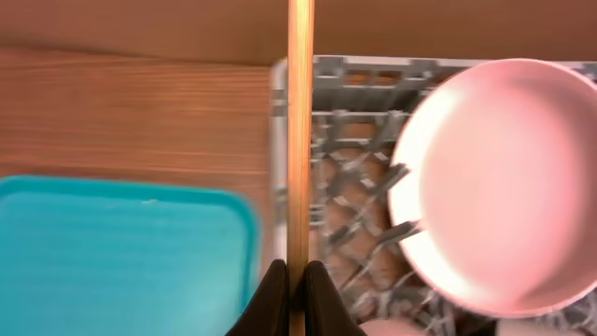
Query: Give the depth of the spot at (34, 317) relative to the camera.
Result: 28.0 centimeters
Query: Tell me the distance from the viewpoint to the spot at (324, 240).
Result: 31.2 centimeters
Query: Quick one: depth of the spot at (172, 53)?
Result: 40.0 centimeters
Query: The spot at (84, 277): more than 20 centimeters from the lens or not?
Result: yes
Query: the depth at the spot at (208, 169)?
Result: 35.1 centimeters
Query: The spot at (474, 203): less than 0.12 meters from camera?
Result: no
